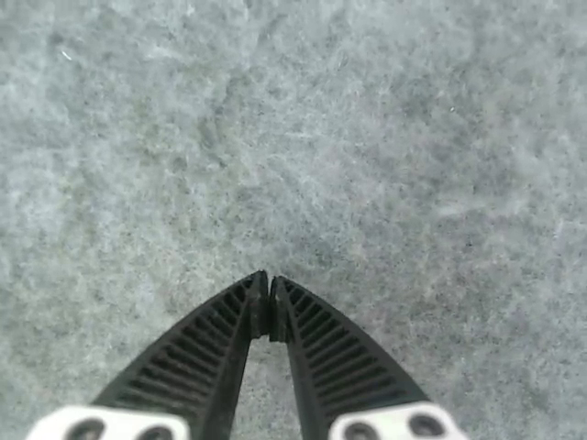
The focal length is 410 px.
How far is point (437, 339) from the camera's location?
0.157m

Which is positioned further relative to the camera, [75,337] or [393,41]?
[393,41]

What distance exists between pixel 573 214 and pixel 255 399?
0.144m

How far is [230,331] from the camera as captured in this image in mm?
106

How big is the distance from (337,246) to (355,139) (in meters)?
0.040

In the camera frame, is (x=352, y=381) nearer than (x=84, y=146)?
Yes

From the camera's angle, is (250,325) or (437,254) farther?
(437,254)

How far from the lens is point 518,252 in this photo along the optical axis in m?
0.164

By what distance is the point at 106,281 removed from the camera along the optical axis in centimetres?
13.7

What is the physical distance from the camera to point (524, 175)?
0.540 ft

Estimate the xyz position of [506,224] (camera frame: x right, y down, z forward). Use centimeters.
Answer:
(8.1, 0.1, 16.3)

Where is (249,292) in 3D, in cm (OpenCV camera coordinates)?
(-1.5, 2.1, 11.9)

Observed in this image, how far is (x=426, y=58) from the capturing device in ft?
0.519

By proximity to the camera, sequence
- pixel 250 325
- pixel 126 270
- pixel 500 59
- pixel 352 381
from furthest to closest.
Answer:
pixel 500 59
pixel 126 270
pixel 250 325
pixel 352 381

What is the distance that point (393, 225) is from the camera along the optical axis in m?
0.155

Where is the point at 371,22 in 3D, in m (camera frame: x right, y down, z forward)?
(0.026, -0.074, 0.154)

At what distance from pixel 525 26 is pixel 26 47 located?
0.601 feet

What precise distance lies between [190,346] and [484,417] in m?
0.124

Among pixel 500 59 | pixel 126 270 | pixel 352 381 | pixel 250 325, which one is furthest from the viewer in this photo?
pixel 500 59

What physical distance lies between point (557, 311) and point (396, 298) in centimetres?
6.8

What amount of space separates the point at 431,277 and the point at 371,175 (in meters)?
0.045

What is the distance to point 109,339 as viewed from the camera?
13.7 cm

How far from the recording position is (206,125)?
0.143 meters
